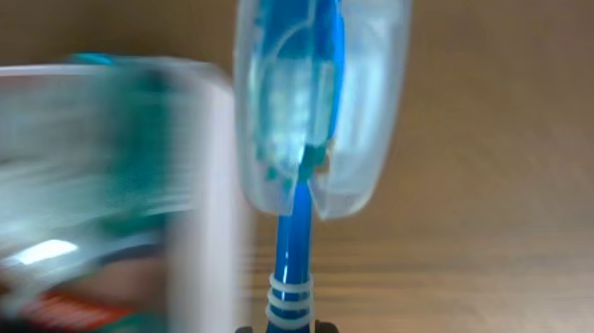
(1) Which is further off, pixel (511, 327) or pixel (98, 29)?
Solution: pixel (98, 29)
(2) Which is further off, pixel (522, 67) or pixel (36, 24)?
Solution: pixel (36, 24)
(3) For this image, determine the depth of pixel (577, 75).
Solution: 278 millimetres
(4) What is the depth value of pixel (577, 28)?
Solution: 281 millimetres
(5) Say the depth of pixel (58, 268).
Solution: 301 millimetres
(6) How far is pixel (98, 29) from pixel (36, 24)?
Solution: 58 millimetres
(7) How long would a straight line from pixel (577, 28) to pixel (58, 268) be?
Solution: 382 millimetres
